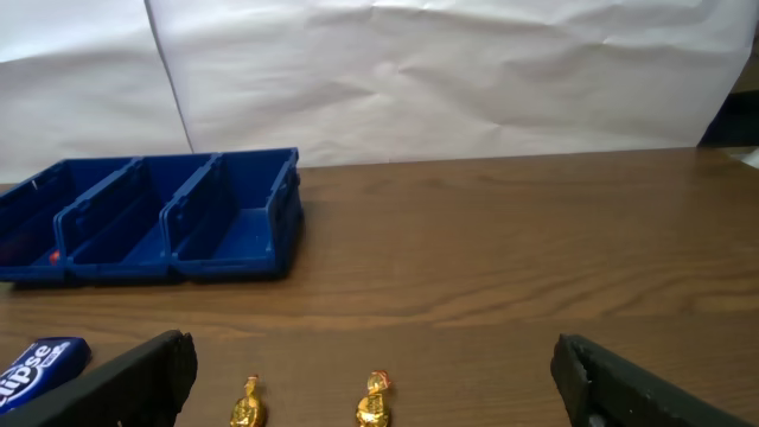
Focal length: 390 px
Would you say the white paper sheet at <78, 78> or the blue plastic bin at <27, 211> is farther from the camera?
the white paper sheet

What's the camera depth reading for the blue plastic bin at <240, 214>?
Around 49.9 centimetres.

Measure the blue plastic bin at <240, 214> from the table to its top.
It stands 8.2 centimetres high.

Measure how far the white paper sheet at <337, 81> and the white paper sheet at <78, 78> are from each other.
It comes to 36.6 centimetres.

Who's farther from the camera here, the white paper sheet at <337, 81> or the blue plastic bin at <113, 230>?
It would be the white paper sheet.

